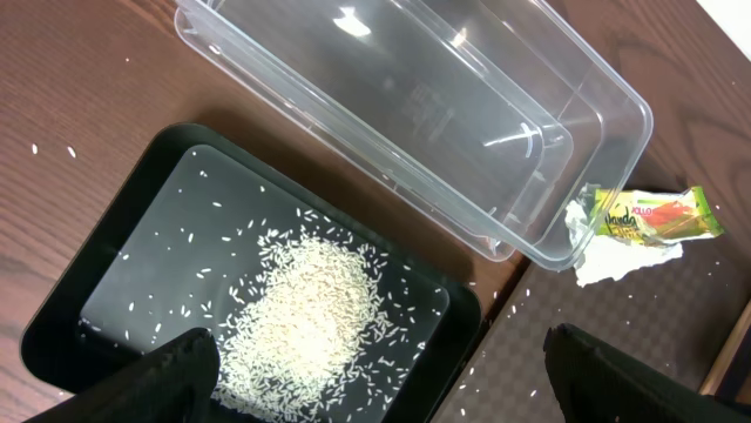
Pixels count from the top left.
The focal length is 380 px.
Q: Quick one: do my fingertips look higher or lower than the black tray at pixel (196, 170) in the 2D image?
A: The fingertips are lower in the 2D image.
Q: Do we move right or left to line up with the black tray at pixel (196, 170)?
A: It's left for the black tray at pixel (196, 170).
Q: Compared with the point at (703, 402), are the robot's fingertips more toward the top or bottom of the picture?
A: The robot's fingertips are closer to the top edge than the point at (703, 402).
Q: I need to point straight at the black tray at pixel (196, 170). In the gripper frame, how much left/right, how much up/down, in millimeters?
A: Move the gripper 133 mm left and 24 mm down.
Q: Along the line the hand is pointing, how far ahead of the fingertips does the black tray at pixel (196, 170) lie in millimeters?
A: Something like 193 mm.
